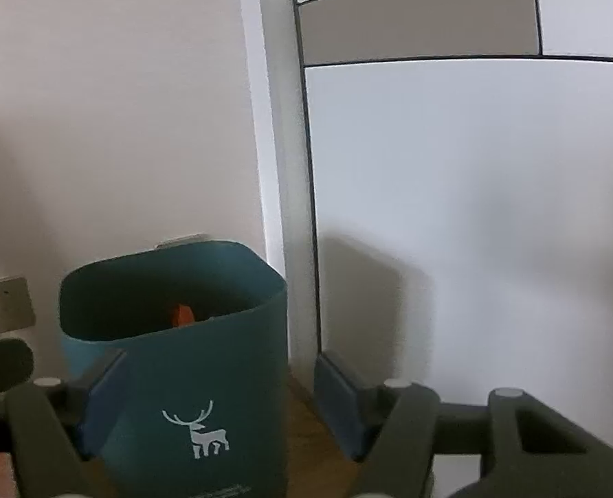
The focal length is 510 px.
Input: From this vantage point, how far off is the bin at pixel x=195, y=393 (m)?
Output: 0.437 meters
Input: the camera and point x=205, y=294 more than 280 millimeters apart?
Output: yes
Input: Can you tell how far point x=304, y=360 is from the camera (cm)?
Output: 88.1 centimeters
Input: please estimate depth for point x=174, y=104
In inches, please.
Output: 28.8 inches
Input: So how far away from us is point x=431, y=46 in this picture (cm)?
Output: 49.3 centimeters
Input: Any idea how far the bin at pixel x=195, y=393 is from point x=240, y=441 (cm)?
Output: 8.1 centimeters
